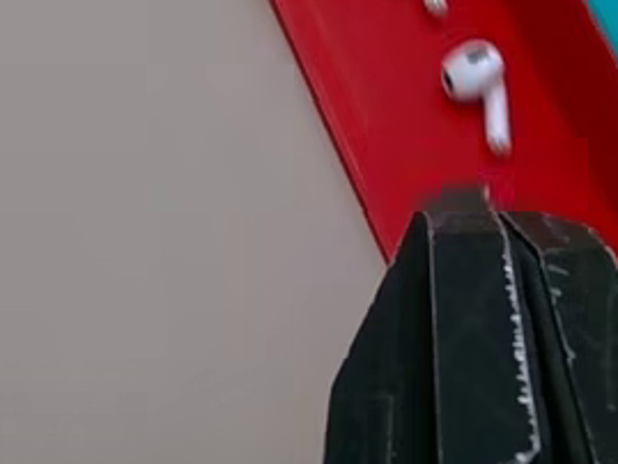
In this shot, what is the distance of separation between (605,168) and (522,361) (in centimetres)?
20.1

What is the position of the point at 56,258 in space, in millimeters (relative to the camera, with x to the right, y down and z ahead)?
(-56, 6, 214)

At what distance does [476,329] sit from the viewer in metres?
0.07

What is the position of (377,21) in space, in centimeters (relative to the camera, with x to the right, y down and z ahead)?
(2.0, -6.1, 25.7)

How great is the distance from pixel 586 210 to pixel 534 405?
197 millimetres

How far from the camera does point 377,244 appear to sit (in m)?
0.23

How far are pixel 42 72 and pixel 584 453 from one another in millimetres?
199

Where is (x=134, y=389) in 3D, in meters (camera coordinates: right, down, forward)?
(-0.037, 0.034, 0.207)

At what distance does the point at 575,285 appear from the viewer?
7.0cm

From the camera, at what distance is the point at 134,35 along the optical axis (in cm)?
24.0

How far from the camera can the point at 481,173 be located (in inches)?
9.62

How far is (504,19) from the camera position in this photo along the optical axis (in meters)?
0.27

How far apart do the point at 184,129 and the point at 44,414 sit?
0.247 feet

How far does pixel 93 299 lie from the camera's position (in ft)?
0.70

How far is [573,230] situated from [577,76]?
0.19 metres

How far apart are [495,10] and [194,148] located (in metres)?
0.10

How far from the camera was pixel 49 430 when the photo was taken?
7.88 inches

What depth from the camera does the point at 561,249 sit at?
7.4 centimetres
